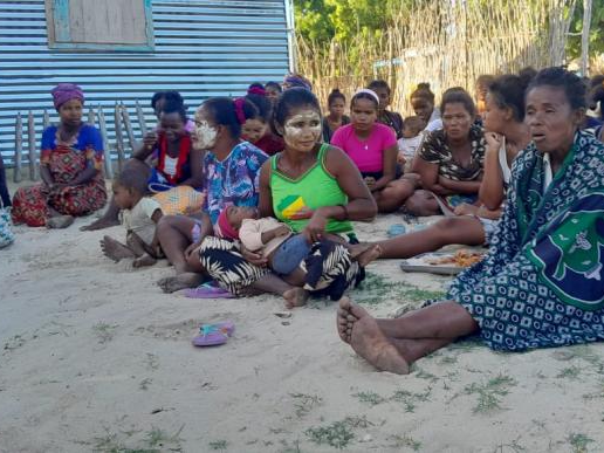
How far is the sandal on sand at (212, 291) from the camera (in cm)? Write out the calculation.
Opposite edges: (184, 294), (233, 294)
True size: about 28.8 cm
Apparent size = 233 - 184 = 49 px
Focal length: about 830 px
Distance from the camera = focal length * true size / apparent size = 830 * 28.8 / 49 = 487.8 cm
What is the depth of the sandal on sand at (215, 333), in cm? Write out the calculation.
Opposite edges: (192, 339), (232, 335)
True size: about 18.6 cm
Apparent size = sqrt((232 - 192)^2 + (339 - 335)^2) = 40 px
Distance from the camera = focal length * true size / apparent size = 830 * 18.6 / 40 = 386.0 cm
